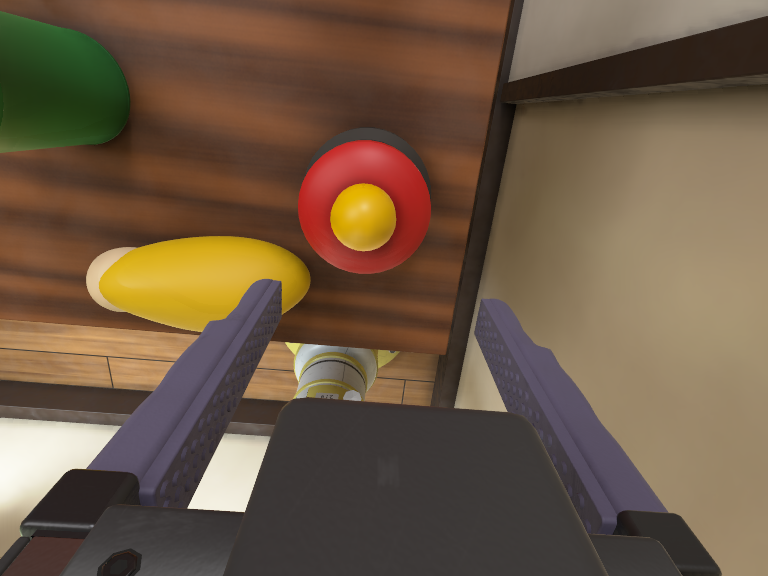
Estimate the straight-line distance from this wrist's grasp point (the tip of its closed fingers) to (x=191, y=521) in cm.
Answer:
11.8

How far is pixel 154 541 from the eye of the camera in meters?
0.05

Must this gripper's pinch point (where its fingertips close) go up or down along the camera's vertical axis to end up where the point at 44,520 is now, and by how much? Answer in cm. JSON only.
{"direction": "down", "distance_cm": 2.7}

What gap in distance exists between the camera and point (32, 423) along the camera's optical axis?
50.78 inches

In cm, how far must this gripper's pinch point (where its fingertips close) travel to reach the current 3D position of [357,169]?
13.7

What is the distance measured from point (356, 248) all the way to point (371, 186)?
42 millimetres

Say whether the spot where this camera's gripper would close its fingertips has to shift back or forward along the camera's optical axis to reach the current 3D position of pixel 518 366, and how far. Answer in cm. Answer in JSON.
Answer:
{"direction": "back", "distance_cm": 4.7}

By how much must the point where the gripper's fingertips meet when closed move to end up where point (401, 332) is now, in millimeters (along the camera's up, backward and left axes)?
(-39, -266, -20)

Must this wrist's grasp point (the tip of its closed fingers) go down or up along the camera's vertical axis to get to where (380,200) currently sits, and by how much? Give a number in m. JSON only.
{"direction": "up", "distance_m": 0.064}

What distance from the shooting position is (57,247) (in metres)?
0.40

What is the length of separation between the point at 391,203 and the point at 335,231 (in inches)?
1.64

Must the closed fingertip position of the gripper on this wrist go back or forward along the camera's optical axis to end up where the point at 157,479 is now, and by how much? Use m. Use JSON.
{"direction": "back", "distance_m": 0.095}

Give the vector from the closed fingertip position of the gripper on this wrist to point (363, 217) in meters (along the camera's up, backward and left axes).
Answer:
(0.052, -0.086, 0.011)

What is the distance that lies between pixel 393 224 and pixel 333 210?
0.133 feet

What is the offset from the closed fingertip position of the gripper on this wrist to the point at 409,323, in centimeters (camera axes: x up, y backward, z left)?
(-2.9, -26.2, -2.8)

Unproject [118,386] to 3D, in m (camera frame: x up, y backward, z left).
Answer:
(-0.339, -1.399, 0.914)

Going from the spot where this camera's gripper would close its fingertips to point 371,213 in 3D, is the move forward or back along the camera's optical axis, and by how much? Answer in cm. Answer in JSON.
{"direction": "forward", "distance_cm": 8.8}

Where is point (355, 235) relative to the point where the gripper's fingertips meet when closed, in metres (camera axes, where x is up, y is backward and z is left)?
(0.042, -0.092, 0.017)

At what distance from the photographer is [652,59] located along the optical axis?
42.0cm

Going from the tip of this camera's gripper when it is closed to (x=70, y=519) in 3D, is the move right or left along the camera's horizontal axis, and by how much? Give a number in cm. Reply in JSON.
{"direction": "left", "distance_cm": 4.6}
